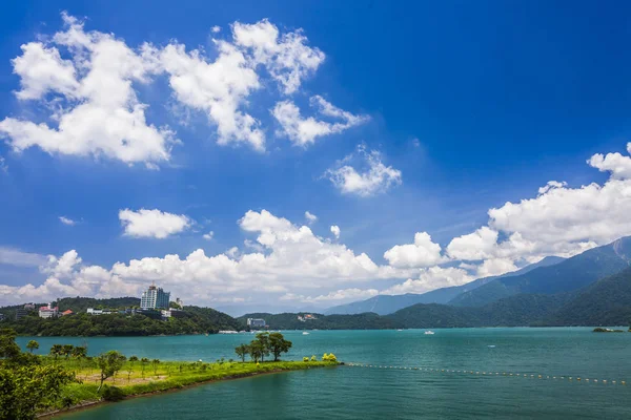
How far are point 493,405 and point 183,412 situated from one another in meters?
45.2

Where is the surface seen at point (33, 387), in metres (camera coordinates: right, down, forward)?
(-30.22, 19.08, 42.12)

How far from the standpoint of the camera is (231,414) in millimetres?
55719

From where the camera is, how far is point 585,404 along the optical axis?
189 feet

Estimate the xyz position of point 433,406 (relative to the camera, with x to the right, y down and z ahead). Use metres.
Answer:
(17.62, 29.37, 58.62)

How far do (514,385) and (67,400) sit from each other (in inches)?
2972

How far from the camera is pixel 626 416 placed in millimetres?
50781

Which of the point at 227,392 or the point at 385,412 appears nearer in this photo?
the point at 385,412

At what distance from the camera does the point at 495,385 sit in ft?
244

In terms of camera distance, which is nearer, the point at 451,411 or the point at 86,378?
the point at 451,411

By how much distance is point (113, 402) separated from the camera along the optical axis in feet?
207

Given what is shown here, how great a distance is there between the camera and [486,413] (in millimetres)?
53969

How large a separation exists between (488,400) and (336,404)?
23.9 metres

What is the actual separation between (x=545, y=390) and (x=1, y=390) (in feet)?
259

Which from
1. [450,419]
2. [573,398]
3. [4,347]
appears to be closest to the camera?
[450,419]

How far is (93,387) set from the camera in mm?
64875

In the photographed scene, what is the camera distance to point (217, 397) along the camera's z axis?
219 feet

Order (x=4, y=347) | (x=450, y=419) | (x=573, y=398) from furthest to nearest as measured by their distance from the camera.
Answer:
(x=4, y=347) → (x=573, y=398) → (x=450, y=419)

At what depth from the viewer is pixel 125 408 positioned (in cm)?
5859

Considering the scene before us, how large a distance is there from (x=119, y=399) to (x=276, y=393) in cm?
2596

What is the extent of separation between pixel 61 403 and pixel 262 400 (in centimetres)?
2892

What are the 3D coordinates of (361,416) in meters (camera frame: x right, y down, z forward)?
(6.26, 28.28, 53.88)

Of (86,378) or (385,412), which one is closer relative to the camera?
(385,412)
